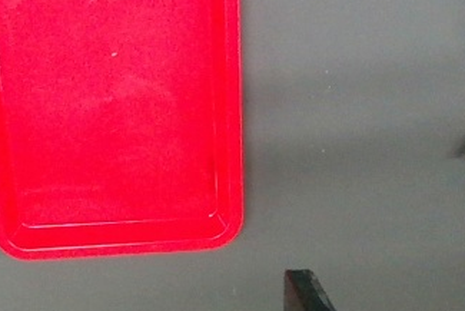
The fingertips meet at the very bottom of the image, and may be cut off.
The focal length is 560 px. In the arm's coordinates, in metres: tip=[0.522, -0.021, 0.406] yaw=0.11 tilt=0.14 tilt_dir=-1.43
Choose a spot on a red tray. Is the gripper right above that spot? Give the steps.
Red tray: pixel (105, 92)
Where the gripper would land: (146, 66)
Gap right in the image ≈ -0.043 m
Gap up in the image ≈ -0.025 m
Image right, in the arm's axes = (cos(yaw), sin(yaw)) = (cos(0.11), sin(0.11)) = (0.994, 0.110)
Image up, in the arm's axes = (-sin(yaw), cos(yaw)) = (-0.110, 0.994)
Move = gap right × image right + gap up × image up = -0.043 × (0.994, 0.110) + (-0.025) × (-0.110, 0.994) = (-0.040, -0.030) m
New position = tip + move = (0.522, -0.021) + (-0.040, -0.030) = (0.482, -0.051) m
Length of the move = √((-0.040)² + (-0.030)²) = 0.050 m
Lined up (within 0.02 m)? 0.050 ≥ 0.02, so no
